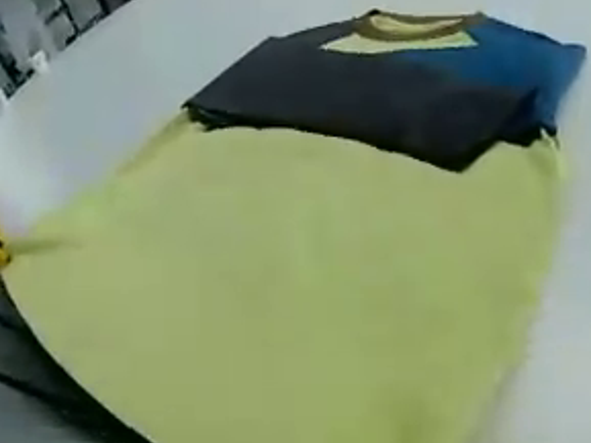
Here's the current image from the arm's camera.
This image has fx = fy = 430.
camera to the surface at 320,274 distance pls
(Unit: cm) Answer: Around 19.0 cm
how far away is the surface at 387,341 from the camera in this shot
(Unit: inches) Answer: Around 6.1 in
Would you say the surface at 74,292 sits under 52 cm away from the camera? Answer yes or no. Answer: Yes
